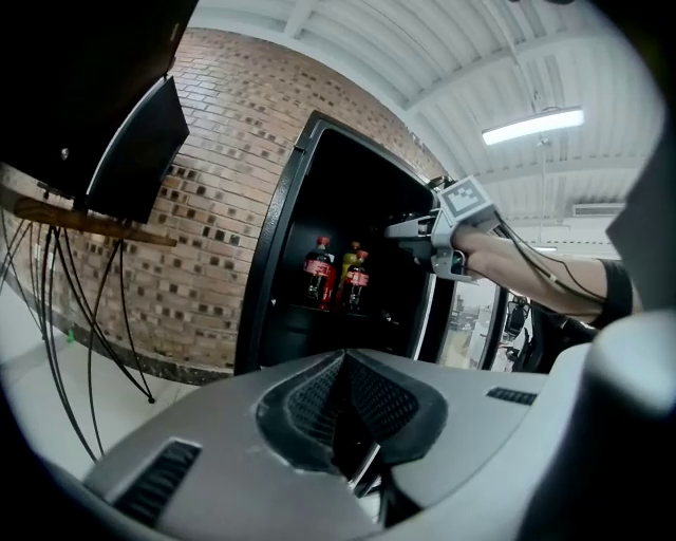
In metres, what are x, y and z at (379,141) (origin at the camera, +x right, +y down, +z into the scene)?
(0.342, -1.096, 1.142)

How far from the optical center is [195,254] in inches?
24.65

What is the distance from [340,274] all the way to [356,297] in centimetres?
15.0

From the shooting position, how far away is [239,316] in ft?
2.40

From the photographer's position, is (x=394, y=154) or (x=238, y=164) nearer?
(x=394, y=154)

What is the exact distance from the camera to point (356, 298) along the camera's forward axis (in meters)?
0.44

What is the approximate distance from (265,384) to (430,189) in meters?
0.53

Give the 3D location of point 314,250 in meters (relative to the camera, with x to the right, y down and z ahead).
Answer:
(-0.065, -0.043, 0.398)

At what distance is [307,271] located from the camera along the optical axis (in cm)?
38.5

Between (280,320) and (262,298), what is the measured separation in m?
0.34

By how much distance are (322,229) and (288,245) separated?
13.6 cm

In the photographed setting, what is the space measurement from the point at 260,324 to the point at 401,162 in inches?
18.94

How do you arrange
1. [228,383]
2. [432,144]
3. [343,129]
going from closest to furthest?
1. [228,383]
2. [343,129]
3. [432,144]

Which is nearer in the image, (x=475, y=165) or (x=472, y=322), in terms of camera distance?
(x=472, y=322)

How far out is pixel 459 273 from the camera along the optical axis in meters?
0.20

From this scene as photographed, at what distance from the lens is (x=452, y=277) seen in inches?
8.14

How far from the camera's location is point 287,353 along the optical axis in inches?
21.29

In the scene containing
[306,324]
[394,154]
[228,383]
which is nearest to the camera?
[228,383]

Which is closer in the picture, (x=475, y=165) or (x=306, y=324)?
(x=306, y=324)

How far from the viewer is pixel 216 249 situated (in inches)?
26.72

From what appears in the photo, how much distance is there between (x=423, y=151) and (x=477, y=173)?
1.51 meters

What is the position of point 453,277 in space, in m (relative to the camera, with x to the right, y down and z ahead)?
(0.167, 0.014, 0.206)

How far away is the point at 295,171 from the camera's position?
24.9cm
